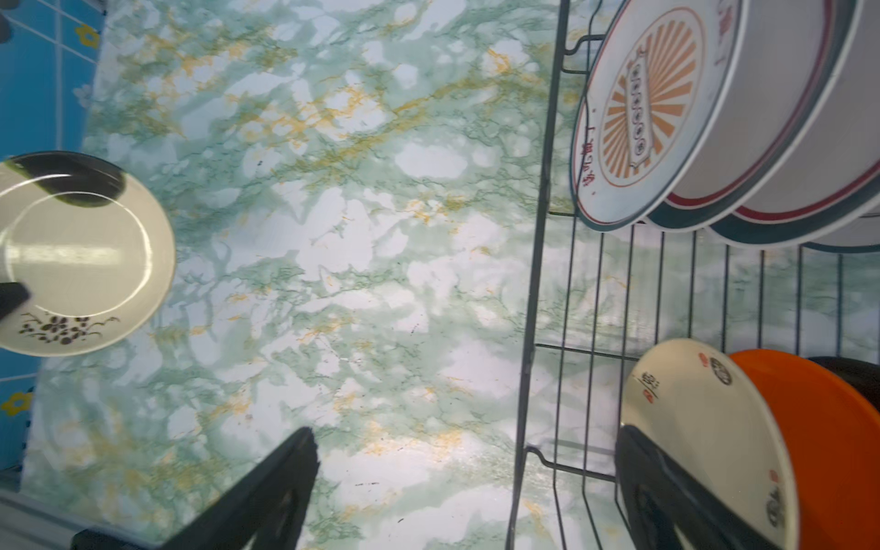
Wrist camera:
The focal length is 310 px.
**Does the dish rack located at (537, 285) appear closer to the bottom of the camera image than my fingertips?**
no

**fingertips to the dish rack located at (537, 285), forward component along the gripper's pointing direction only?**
around 21.5 centimetres

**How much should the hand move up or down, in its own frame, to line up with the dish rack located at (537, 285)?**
down: 6.8 centimetres

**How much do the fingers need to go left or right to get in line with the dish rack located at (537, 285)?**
right: 8.1 centimetres

